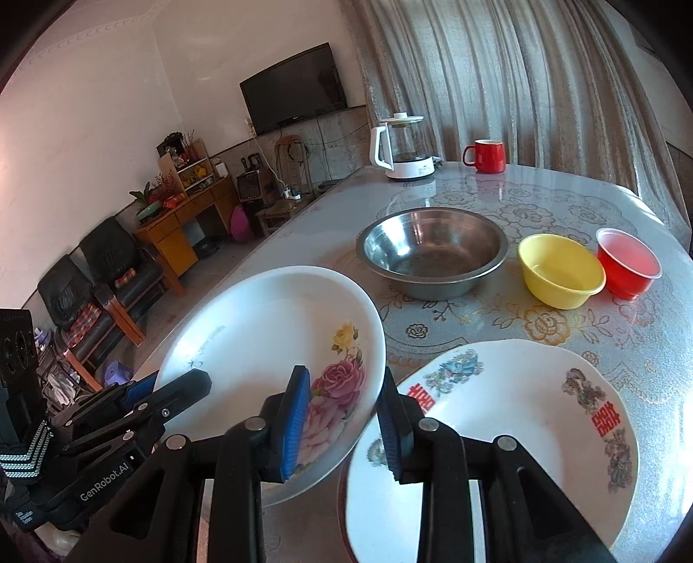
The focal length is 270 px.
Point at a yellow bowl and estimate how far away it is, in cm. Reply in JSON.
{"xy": [561, 272], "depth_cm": 24.6}
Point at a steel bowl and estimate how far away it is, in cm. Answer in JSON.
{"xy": [434, 253], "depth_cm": 32.6}
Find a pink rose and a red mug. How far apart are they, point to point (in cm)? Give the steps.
Pink rose: pixel (340, 382), depth ~ 12.7 cm
Red mug: pixel (489, 153), depth ~ 53.3 cm
Gap across the image ~ 57.7 cm
Depth gap = 53.3 - 12.7 = 40.6 cm
Total distance = sqrt(gap across the image**2 + depth gap**2) = sqrt(57.7**2 + 40.6**2) = 70.6 cm
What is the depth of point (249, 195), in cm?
248.0
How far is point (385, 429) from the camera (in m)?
0.088
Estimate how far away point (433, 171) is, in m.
0.611
